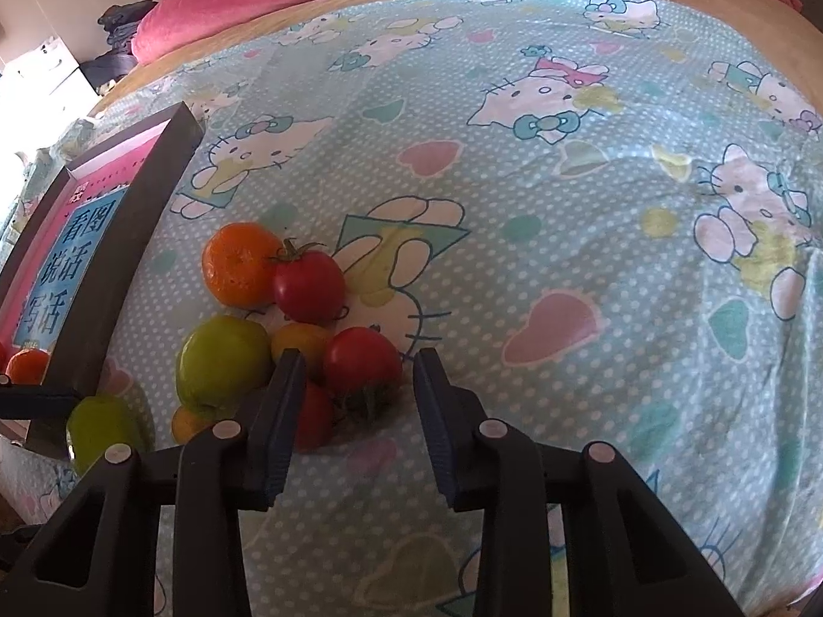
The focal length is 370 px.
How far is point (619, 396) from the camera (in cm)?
9.1
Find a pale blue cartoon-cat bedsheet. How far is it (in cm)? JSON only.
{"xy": [571, 188], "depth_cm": 15.0}
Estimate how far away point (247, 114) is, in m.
0.292
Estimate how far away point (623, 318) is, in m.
0.106
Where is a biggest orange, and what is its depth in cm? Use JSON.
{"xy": [239, 253], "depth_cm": 15.6}
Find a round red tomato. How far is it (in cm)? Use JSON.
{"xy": [360, 357], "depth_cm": 11.9}
